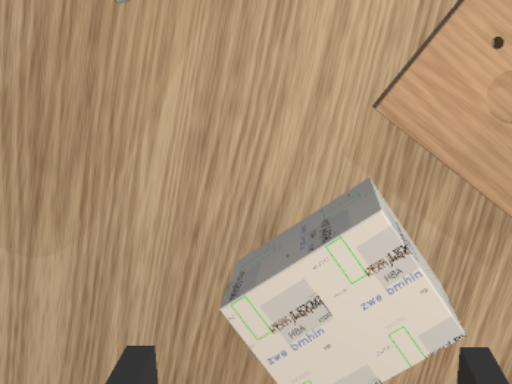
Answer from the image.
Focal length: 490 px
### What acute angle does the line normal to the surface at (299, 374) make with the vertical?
~0 deg.

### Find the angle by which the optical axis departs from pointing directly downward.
~19 deg.

